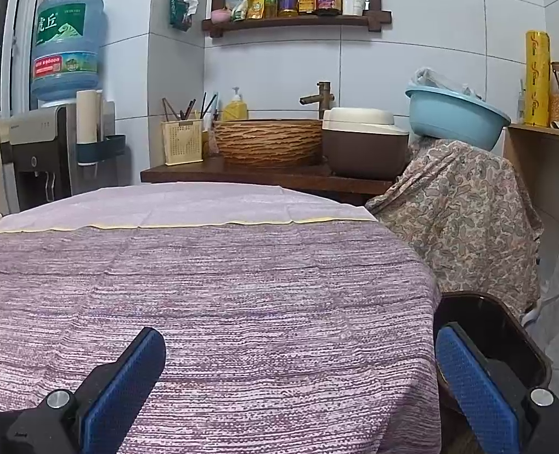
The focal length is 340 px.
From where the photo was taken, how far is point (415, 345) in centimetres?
25.2

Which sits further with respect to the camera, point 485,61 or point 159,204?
point 485,61

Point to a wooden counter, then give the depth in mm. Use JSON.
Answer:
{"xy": [240, 172], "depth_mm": 963}

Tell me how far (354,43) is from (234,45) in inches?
19.77

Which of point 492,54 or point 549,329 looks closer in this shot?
point 549,329

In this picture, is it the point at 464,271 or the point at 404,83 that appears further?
the point at 404,83

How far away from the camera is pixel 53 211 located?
1.923 feet

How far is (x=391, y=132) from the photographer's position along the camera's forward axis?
2.630 ft

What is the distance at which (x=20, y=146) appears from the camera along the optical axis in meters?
0.895

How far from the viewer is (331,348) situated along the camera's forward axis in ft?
0.831

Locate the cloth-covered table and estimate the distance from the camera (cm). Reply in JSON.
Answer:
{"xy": [190, 281], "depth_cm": 35.5}

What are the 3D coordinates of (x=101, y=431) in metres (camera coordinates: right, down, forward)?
(-0.046, 0.051, 0.065)

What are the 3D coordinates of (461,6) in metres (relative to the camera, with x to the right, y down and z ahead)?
(0.705, -0.889, 0.984)

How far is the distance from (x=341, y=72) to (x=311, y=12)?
27.0cm

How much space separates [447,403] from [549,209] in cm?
105.0

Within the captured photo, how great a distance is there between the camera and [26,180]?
948 mm

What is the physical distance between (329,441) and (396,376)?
0.078m

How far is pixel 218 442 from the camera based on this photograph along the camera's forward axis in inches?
6.64

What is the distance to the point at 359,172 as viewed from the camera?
86.7 centimetres
